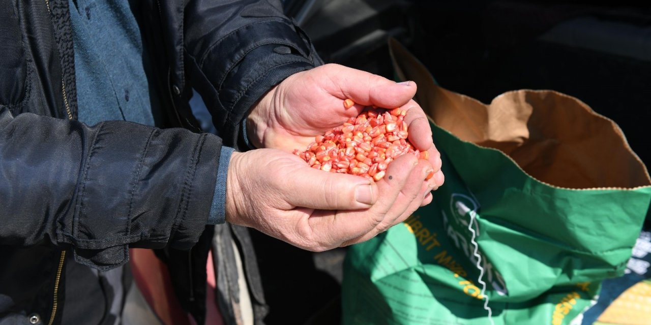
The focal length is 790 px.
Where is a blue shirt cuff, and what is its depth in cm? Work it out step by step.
Location: (220, 188)
Endpoints: (215, 223), (226, 146)
Apparent span = sqrt((226 - 215)**2 + (223 - 146)**2) = 78 px
Actual span ~ 6.2 cm
Depth = focal length * actual span / apparent span = 790 * 6.2 / 78 = 62.8 cm
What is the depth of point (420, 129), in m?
0.69
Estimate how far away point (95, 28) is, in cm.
71.2
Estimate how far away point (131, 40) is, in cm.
75.7
